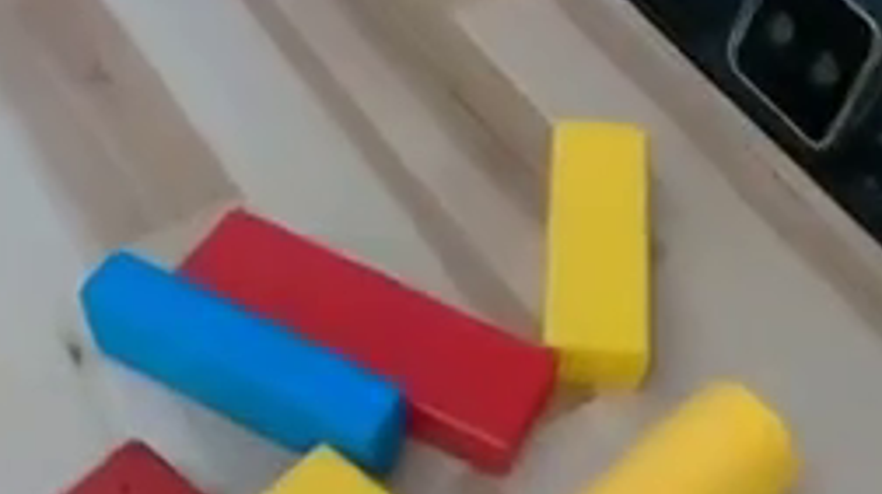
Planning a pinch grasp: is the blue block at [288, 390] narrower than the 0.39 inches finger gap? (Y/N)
N

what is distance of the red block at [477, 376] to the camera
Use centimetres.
25.7 centimetres

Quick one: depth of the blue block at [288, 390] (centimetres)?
24.1 centimetres

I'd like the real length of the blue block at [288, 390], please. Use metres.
0.078 metres

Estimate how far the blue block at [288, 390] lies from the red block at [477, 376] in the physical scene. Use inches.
1.7 inches

